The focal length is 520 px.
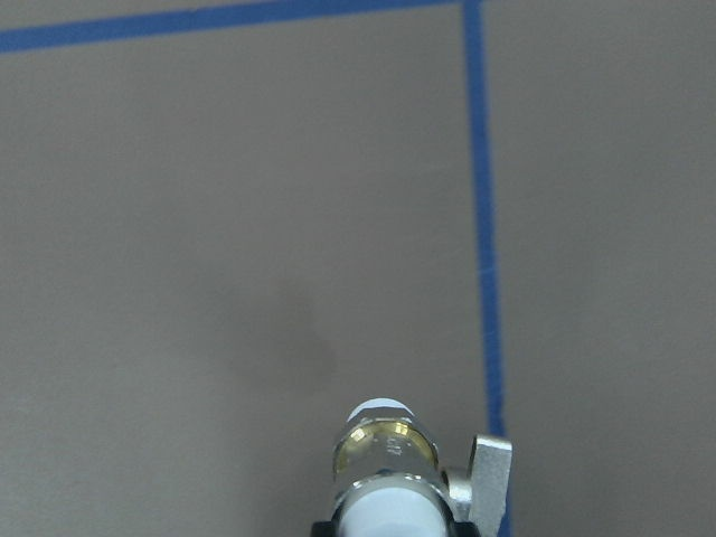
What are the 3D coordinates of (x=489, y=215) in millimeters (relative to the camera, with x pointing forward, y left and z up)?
(273, -69, 29)

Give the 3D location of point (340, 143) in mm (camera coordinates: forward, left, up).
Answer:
(263, 9, 64)

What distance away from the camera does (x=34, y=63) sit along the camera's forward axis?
0.812 feet

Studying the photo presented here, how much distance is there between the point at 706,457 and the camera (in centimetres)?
30.3

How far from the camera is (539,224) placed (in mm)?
276

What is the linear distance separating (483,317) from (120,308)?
0.19 metres

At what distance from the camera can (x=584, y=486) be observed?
0.30 meters

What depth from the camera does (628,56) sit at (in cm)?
26.5

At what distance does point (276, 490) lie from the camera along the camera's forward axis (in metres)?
0.29

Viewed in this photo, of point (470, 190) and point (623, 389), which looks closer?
point (470, 190)

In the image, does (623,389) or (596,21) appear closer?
(596,21)

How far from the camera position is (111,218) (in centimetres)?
26.1

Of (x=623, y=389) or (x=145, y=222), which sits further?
(x=623, y=389)

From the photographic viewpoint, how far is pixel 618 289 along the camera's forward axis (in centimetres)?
28.4

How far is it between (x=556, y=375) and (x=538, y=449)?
0.04 meters

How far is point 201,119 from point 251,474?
19.1cm

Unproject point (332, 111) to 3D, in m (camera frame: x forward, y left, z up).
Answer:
(0.260, 0.013, 0.080)

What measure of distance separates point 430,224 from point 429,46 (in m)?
0.09

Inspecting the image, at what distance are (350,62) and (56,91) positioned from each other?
0.470 ft

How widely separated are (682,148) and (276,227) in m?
0.22

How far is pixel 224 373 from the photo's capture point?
0.907 ft
